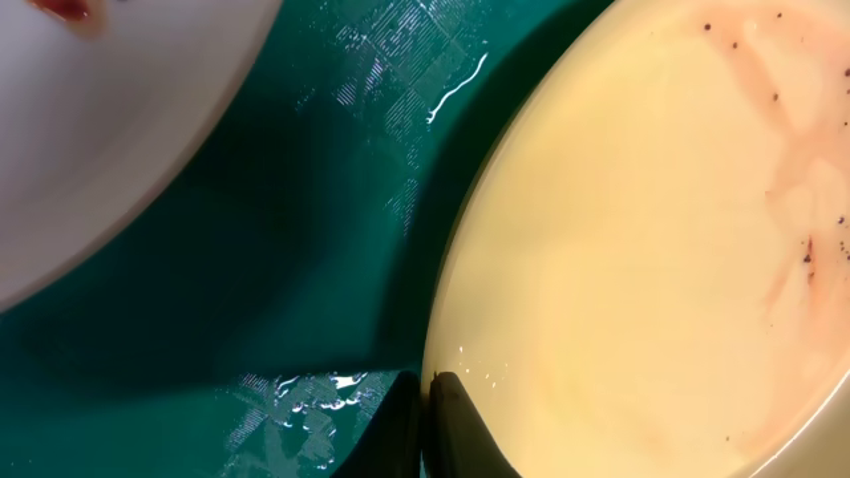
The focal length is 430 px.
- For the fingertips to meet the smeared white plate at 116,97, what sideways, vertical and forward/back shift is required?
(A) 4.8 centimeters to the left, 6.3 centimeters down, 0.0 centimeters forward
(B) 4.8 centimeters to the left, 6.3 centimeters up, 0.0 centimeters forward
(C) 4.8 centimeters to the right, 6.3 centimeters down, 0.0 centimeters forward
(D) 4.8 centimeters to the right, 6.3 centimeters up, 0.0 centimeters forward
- B
